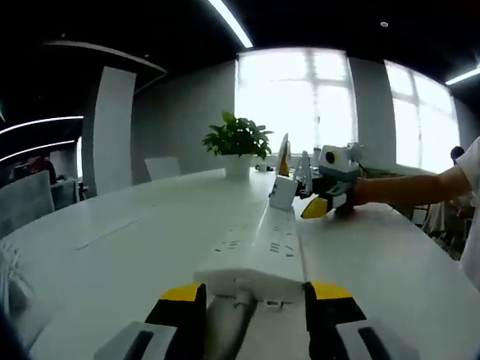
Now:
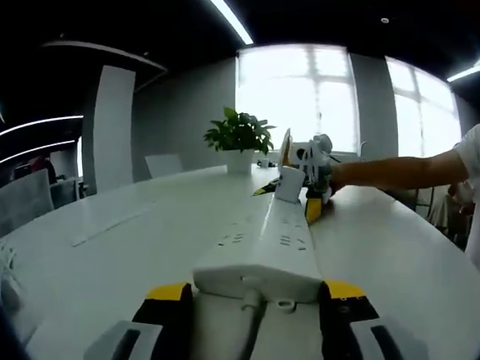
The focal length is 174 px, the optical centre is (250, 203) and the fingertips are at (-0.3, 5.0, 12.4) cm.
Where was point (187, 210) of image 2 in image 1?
[187, 214]
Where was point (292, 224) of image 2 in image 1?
[283, 231]
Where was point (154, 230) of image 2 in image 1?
[156, 234]
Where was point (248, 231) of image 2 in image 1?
[242, 238]
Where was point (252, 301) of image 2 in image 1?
[244, 300]
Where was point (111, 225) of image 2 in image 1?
[114, 229]
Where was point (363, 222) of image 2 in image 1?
[355, 230]
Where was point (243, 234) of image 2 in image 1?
[237, 241]
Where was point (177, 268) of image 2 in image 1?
[178, 272]
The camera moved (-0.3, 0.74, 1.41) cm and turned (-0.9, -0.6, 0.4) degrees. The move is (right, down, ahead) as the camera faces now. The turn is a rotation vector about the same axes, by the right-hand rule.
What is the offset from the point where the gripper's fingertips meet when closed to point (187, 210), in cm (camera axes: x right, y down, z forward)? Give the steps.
In image 1: (187, 214)
Lens distortion: small
Without the rotation = (187, 214) rotated by (0.9, 0.6, -0.4) degrees = (189, 212)
Disparity in x = 189 - 187 = 2 px, too small to triangulate
Estimated depth ~ 31.0 cm
Right of the camera ~ -11.7 cm
Down from the camera ~ 1.4 cm
From the fingertips = (right, down, depth) - fingertips = (-11.7, 1.4, 31.0) - (-0.3, 5.0, 12.4) = (-11.4, -3.6, 18.6) cm
Between the fingers? no
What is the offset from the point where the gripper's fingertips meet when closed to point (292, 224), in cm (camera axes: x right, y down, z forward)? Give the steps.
In image 1: (283, 231)
Lens distortion: small
Without the rotation = (283, 231) rotated by (0.9, 0.6, -0.4) degrees = (285, 228)
Disparity in x = 285 - 292 = -7 px, too small to triangulate
Estimated depth ~ 18.1 cm
Right of the camera ~ 4.5 cm
Down from the camera ~ 2.3 cm
From the fingertips = (right, down, depth) - fingertips = (4.5, 2.3, 18.1) - (-0.3, 5.0, 12.4) = (4.8, -2.7, 5.7) cm
Between the fingers? no
